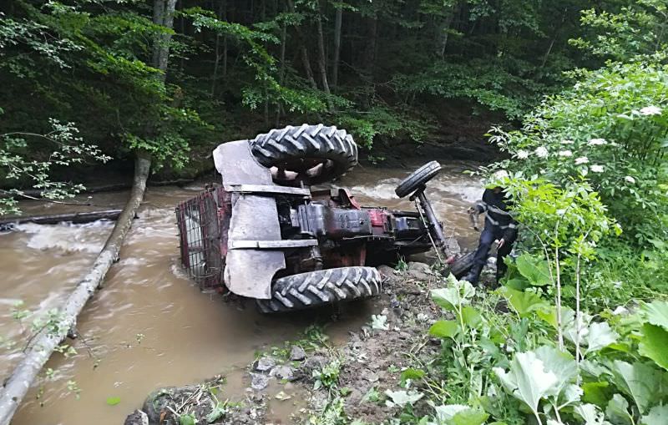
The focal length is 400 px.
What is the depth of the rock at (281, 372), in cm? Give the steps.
Opposite edges: (268, 374), (293, 377)
Real size ≈ 15.9 cm
Apparent size = sqrt((293 - 268)^2 + (377 - 374)^2) = 25 px
Distance from the camera = focal length * real size / apparent size = 400 * 15.9 / 25 = 254.4 cm
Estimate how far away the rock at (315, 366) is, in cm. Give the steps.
Opposite edges: (322, 355), (305, 373)
Real size ≈ 15.7 cm
Apparent size = sqrt((322 - 305)^2 + (373 - 355)^2) = 25 px
Distance from the camera = focal length * real size / apparent size = 400 * 15.7 / 25 = 251.2 cm
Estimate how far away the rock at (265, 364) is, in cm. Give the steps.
Opposite edges: (253, 364), (275, 363)
Real size ≈ 14.7 cm
Apparent size = sqrt((275 - 253)^2 + (364 - 363)^2) = 22 px
Distance from the camera = focal length * real size / apparent size = 400 * 14.7 / 22 = 267.3 cm
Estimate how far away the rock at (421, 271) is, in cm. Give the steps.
Opposite edges: (406, 271), (431, 271)
Real size ≈ 24.8 cm
Apparent size = 431 - 406 = 25 px
Distance from the camera = focal length * real size / apparent size = 400 * 24.8 / 25 = 396.8 cm
